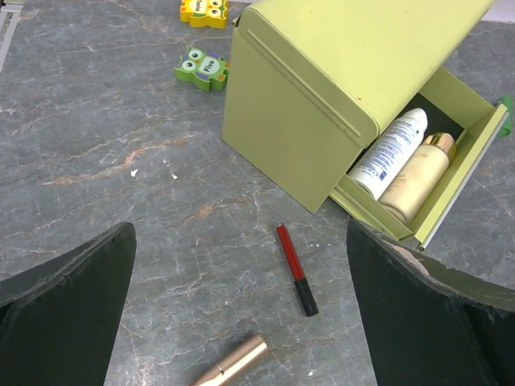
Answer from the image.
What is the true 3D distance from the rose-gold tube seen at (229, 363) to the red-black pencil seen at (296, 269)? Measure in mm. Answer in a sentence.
The distance from the rose-gold tube to the red-black pencil is 115 millimetres.
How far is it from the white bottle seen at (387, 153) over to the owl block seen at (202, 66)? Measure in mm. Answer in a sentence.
distance from the white bottle seen at (387, 153) to the owl block is roughly 265 millimetres
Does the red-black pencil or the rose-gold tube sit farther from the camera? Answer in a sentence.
Of the red-black pencil and the rose-gold tube, the more remote from the camera is the red-black pencil.
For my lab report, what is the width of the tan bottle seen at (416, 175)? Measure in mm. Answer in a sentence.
In reality, the tan bottle seen at (416, 175) is 39 millimetres wide.
